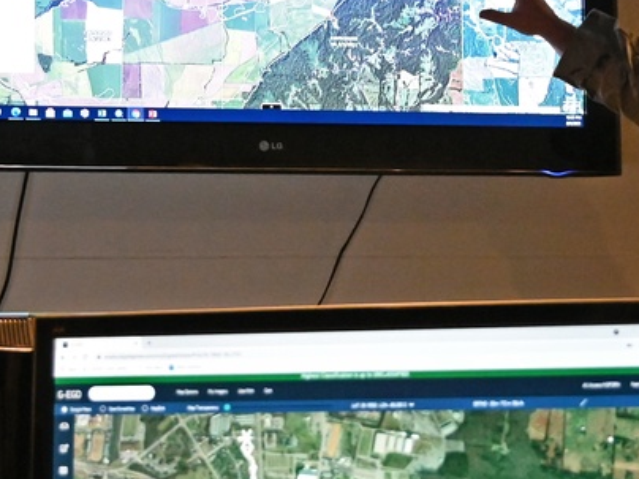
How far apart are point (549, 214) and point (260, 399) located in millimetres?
2177

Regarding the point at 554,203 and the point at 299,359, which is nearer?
the point at 299,359

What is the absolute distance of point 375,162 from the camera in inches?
115

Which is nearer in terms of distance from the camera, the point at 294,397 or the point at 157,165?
the point at 294,397

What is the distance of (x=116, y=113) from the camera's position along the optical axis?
2.83 metres

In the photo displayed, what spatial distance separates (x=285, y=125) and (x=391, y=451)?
1870mm

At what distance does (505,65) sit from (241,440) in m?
2.01

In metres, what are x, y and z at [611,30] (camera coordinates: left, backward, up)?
(-0.61, -2.93, 0.44)

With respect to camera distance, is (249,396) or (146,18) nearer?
(249,396)

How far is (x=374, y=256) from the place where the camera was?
3.12 meters

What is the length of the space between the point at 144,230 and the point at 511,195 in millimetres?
833

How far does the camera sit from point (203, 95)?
2.87m

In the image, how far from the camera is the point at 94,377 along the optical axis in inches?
44.1

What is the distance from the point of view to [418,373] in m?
1.08

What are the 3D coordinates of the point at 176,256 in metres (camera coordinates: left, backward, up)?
(0.31, -3.05, -0.04)

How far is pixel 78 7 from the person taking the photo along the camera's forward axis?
9.25ft

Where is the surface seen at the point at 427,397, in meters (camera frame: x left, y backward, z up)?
(-0.08, -1.08, -0.12)

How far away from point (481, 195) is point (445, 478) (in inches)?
83.9

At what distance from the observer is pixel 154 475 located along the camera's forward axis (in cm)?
111

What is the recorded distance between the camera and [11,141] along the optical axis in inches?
110

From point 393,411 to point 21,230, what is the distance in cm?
204
